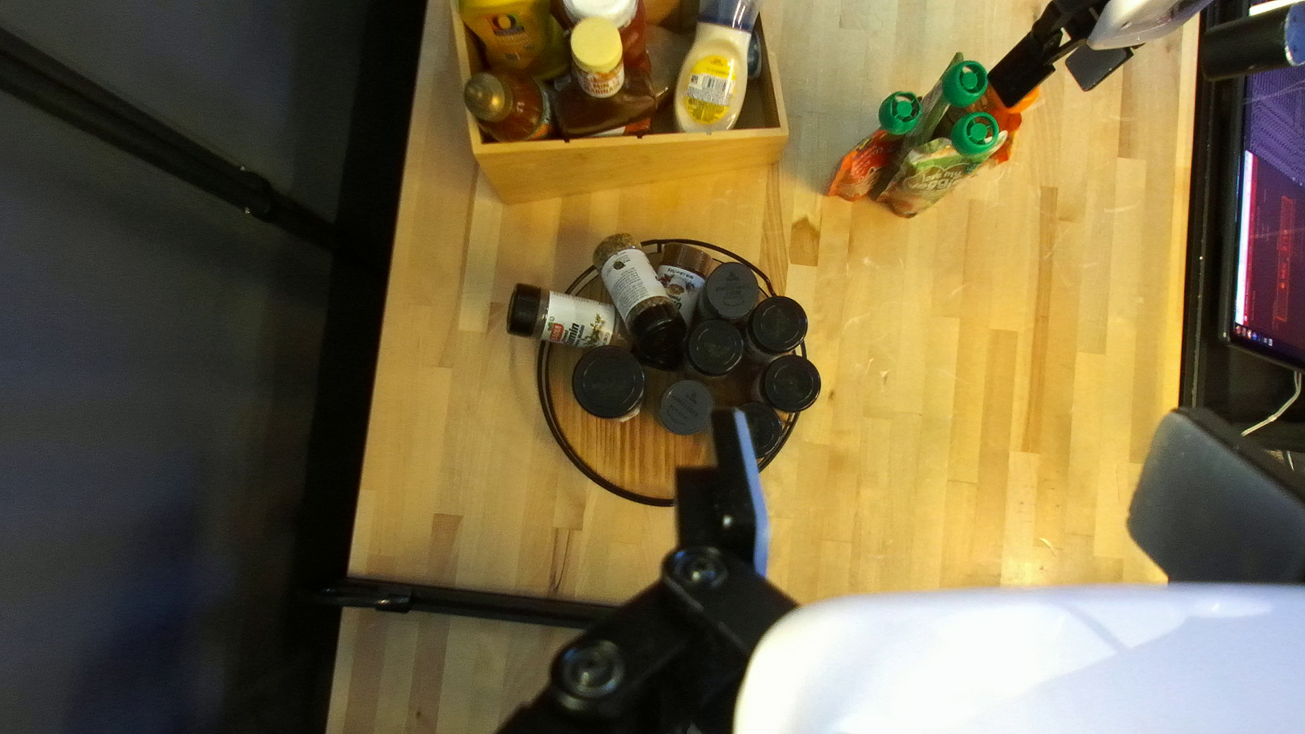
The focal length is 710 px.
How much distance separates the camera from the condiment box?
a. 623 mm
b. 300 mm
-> a
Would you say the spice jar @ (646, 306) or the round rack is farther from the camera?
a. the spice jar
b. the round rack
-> b
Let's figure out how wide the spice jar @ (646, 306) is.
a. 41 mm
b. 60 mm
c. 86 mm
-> a
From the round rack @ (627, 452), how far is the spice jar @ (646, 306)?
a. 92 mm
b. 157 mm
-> b
